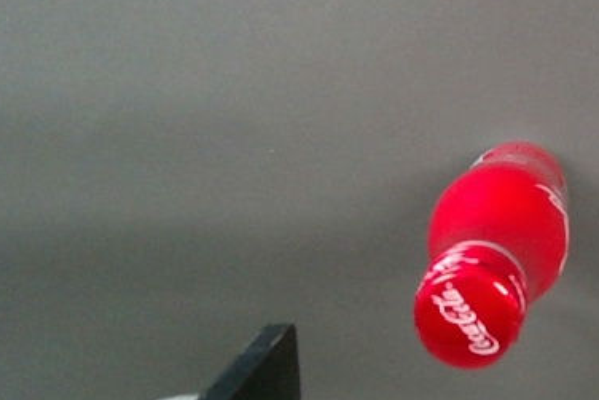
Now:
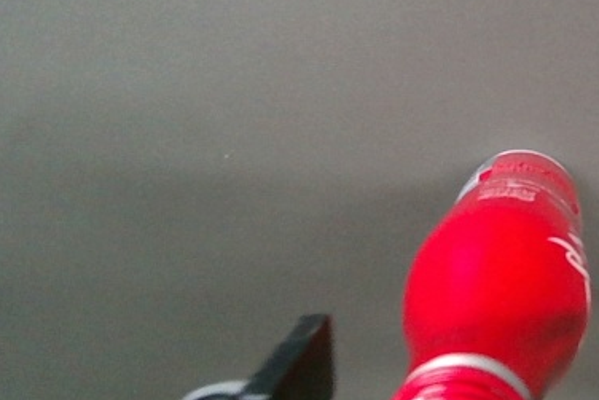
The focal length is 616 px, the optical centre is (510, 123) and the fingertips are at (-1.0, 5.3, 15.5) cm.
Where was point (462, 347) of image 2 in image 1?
[476, 236]
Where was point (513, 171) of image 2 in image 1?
[512, 150]
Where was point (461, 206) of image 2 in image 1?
[469, 171]
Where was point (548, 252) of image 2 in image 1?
[536, 195]
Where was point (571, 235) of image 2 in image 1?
[554, 188]
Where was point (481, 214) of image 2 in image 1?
[486, 172]
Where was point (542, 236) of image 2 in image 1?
[531, 185]
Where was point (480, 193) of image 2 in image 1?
[483, 163]
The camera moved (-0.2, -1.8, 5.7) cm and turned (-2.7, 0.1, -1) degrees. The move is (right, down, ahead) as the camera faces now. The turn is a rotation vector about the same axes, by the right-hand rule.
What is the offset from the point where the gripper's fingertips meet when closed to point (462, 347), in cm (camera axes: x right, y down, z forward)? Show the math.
Match in image 1: (476, 236)
Lens distortion: small
Without the rotation = (476, 236) rotated by (2.7, -0.1, 1) degrees = (473, 206)
Shift in y = 206 − 347 = -141 px
Pixels from centre = 206 − 123 = 83 px
Depth = (focal length × move down − pixels from centre × move ahead) / shift = (616 × (-1.8) − 83 × 5.7) / (-141) = (-1108.8 − 473.1) / (-141) = -1581.9 / (-141) = 11.2 cm
Right of the camera = (x − centre x) × depth / focal length = (462 − 510) × 11.2 / 616 = -0.9 cm
Down from the camera = (y − centre y) × depth / focal length = (347 − 123) × 11.2 / 616 = 4.1 cm
Offset = (right, down, depth) − fingertips = (-0.9, 4.1, 11.2) − (-1.0, 5.3, 15.5) = (0.1, -1.2, -4.3) cm
Between the fingers? maybe
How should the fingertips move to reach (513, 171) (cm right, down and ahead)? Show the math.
Match in image 1: (512, 150)
Lens distortion: small
Without the rotation = (512, 150) rotated by (2.7, -0.1, 1) degrees = (511, 121)
Shift in y = 121 − 171 = -50 px
Pixels from centre = 121 − 123 = -2 px
Depth = (focal length × move down − pixels from centre × move ahead) / shift = (616 × (-1.8) − (-2) × 5.7) / (-50) = (-1108.8 − (-11.4)) / (-50) = -1097.4 / (-50) = 21.9 cm
Right of the camera = (x − centre x) × depth / focal length = (513 − 510) × 21.9 / 616 = 0.1 cm
Down from the camera = (y − centre y) × depth / focal length = (171 − 123) × 21.9 / 616 = 1.7 cm
Offset = (right, down, depth) − fingertips = (0.1, 1.7, 21.9) − (-1.0, 5.3, 15.5) = (1.1, -3.6, 6.4) cm
Between the fingers? no
